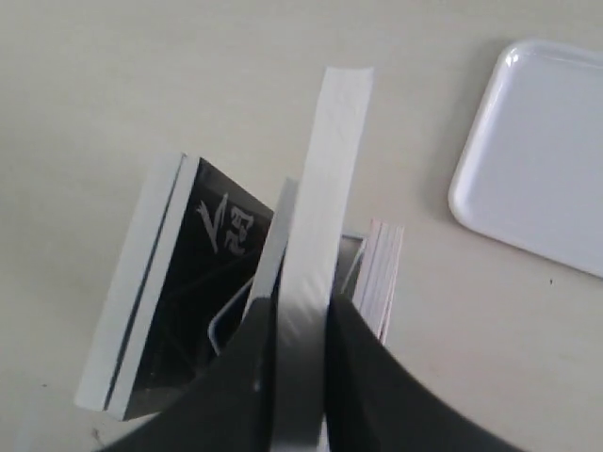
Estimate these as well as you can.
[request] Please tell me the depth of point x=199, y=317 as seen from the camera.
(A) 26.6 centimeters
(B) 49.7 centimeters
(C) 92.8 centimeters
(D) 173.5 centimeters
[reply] A
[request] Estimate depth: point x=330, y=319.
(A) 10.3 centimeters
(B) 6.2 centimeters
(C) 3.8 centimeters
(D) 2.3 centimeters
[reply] A
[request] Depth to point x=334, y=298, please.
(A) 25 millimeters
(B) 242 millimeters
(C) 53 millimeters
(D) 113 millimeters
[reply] D
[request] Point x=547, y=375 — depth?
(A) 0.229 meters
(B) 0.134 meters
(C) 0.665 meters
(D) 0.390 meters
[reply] D
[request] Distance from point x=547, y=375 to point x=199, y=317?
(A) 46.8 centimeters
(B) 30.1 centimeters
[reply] B
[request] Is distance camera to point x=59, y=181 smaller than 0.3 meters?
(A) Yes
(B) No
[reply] B
